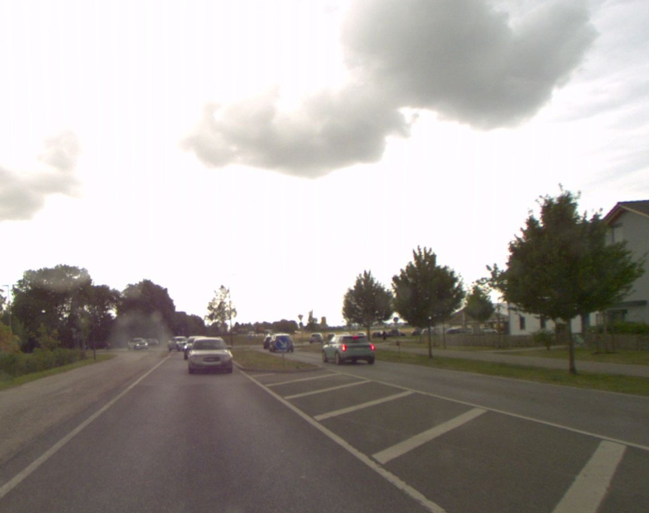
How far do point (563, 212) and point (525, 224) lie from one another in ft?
4.25

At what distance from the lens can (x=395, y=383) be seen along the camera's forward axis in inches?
650

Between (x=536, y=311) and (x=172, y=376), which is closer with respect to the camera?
(x=172, y=376)

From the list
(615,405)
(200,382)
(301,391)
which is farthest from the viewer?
(200,382)

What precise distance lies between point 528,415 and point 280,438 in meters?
5.02

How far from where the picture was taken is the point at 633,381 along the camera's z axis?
67.2 ft

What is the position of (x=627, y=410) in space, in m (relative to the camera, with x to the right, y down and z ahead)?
(5.64, 3.10, 11.51)

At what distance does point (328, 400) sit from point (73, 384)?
1143 centimetres

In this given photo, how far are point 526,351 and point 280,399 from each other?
95.8 feet

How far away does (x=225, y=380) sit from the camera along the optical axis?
679 inches

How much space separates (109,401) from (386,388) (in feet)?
25.5

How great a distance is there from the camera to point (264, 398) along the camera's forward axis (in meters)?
12.6

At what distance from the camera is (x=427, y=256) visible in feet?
115

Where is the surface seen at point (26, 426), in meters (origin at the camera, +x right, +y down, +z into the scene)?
(-5.83, 3.26, 8.62)

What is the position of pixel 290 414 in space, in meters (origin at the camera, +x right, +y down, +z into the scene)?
(-0.71, 3.15, 10.08)

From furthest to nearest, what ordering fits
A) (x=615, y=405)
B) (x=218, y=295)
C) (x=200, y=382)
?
(x=218, y=295)
(x=200, y=382)
(x=615, y=405)

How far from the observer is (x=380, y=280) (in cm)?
4557

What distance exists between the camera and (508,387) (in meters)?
15.5

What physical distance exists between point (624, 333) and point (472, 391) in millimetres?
24066

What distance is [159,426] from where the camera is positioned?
8454 mm

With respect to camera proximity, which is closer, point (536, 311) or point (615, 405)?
point (615, 405)

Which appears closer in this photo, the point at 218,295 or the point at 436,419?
the point at 436,419

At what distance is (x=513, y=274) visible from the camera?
23003mm
